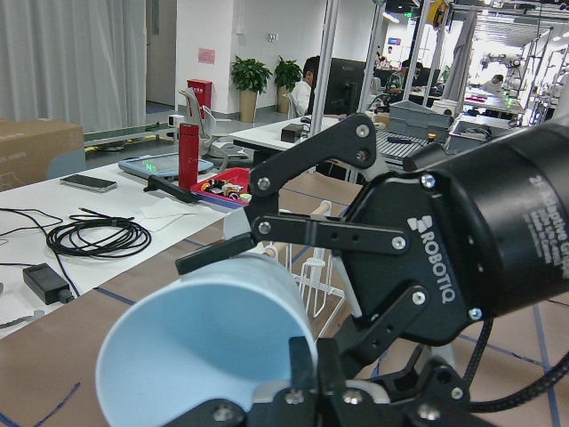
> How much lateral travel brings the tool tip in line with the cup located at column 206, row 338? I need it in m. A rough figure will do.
Left by 0.05 metres
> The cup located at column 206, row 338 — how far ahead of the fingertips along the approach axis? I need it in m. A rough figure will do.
0.04 metres
